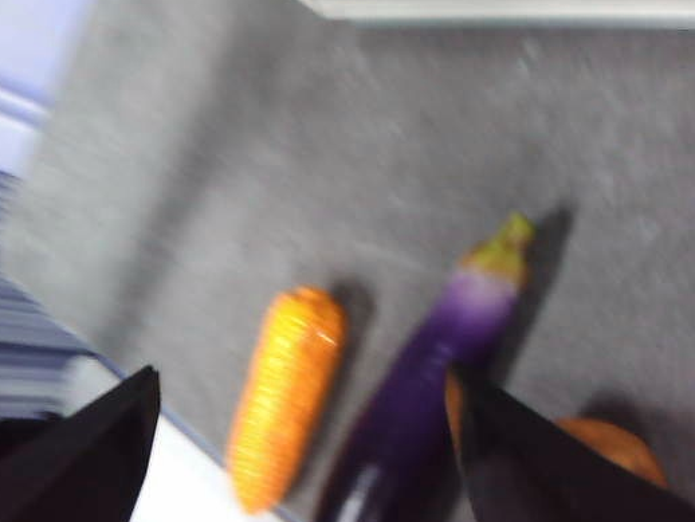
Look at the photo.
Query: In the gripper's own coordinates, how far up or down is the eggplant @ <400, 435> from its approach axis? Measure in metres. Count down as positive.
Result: 0.106
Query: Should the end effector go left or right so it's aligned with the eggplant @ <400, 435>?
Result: right
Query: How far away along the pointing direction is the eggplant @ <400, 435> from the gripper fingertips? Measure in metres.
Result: 0.113
